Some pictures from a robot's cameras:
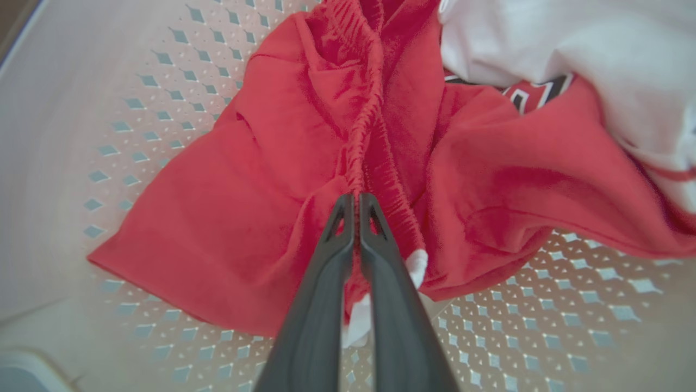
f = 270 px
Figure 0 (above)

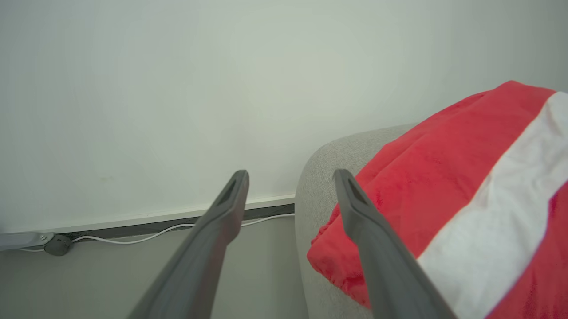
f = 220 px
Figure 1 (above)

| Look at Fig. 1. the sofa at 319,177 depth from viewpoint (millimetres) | 272 |
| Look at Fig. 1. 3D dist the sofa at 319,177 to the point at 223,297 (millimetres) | 343 |
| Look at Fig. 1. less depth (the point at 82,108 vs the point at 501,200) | point at 501,200 |
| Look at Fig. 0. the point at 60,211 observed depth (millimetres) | 88 |
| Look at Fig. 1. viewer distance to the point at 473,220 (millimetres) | 105 |
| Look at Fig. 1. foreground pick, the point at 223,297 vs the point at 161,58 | point at 161,58 |
